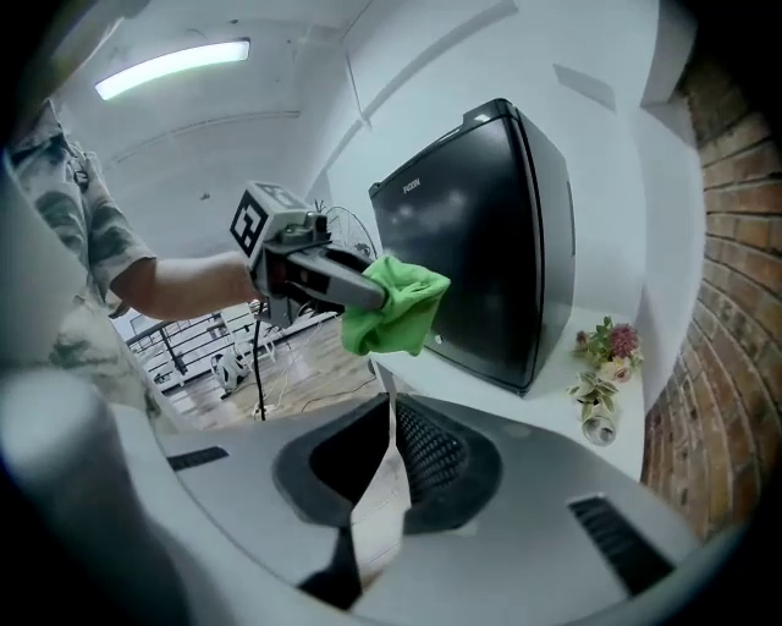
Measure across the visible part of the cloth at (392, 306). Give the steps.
Actual size ≈ 9.6 cm
Opposite edges: (373, 353), (410, 265)
Size in the image = sqrt((410 - 373)^2 + (353 - 265)^2) = 95 px
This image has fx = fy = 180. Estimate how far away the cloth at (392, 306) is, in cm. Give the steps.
Depth = focal length * actual size / size in the image = 180 * 9.6 / 95 = 18.2 cm
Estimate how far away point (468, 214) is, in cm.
26.1
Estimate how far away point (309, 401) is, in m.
1.44
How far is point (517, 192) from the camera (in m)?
0.19
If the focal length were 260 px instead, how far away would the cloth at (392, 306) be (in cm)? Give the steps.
Depth = focal length * actual size / size in the image = 260 * 9.6 / 95 = 26.3 cm
